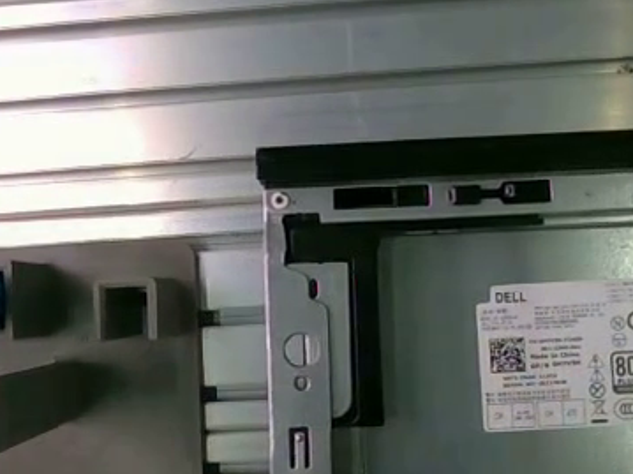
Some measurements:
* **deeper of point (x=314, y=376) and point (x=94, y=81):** Point (x=94, y=81)
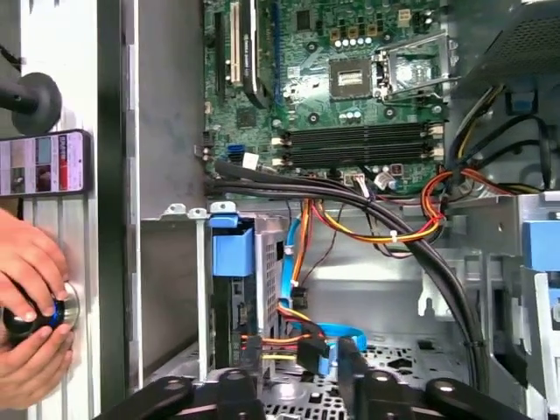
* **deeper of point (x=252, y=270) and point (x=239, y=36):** Point (x=239, y=36)
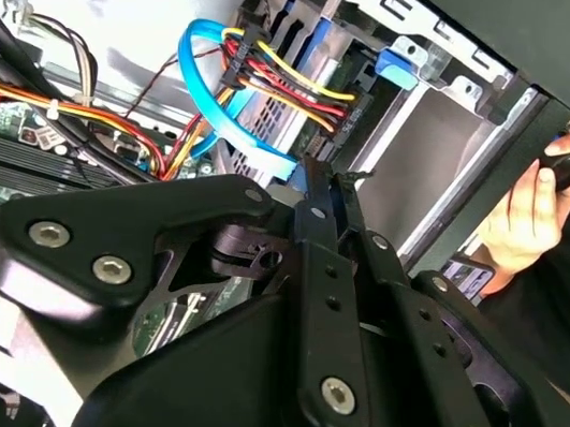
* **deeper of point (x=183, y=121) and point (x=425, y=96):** Point (x=183, y=121)
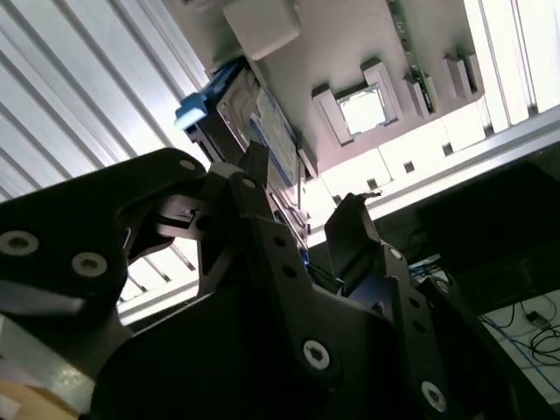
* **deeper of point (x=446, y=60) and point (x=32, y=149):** Point (x=32, y=149)
